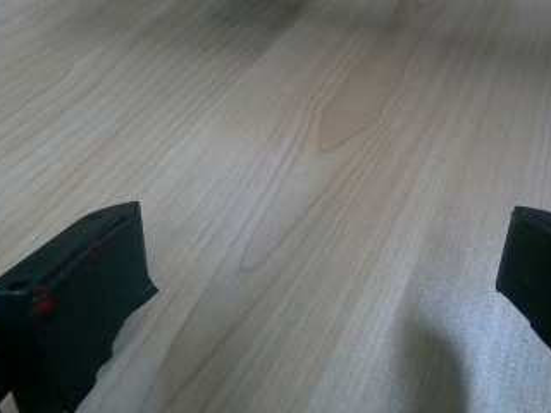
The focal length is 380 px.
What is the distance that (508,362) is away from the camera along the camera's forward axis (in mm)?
103

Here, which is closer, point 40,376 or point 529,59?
point 40,376

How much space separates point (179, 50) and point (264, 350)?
0.503 ft

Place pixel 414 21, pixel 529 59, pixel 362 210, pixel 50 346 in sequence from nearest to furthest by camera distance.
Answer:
pixel 50 346, pixel 362 210, pixel 529 59, pixel 414 21

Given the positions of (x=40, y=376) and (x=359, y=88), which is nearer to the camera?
(x=40, y=376)

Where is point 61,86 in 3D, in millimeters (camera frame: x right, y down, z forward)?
(-99, -55, 175)

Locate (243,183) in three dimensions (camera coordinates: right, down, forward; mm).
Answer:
(-12, -9, 141)

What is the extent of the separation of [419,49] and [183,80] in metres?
0.12

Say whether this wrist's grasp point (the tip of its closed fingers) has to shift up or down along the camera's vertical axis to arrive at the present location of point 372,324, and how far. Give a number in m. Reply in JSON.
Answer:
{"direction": "down", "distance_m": 0.027}

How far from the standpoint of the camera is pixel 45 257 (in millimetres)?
66

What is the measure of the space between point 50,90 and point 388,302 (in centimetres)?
17.1

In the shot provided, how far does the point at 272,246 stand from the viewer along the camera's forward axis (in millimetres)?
125

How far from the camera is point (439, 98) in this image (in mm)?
167

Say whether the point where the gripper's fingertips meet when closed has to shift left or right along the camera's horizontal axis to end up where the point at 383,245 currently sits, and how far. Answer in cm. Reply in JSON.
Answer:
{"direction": "right", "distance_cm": 2.3}

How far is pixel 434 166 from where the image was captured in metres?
0.14

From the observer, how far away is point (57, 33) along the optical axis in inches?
7.92

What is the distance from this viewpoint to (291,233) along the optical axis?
0.421ft

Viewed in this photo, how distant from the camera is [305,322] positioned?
0.11m

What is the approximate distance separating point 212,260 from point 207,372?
0.03 m

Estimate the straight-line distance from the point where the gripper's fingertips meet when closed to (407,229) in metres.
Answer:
0.04

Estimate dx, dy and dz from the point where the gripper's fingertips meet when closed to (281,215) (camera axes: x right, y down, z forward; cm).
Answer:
(-1.1, -0.4, 1.9)

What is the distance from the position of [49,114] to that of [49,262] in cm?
12.7

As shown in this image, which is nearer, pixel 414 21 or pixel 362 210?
pixel 362 210

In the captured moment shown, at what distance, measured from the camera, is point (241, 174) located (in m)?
0.14

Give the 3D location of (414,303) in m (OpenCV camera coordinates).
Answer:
(0.043, 0.030, 0.113)

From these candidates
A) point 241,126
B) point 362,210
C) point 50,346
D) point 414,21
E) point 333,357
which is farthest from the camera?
point 414,21

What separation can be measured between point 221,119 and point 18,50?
4.71 inches
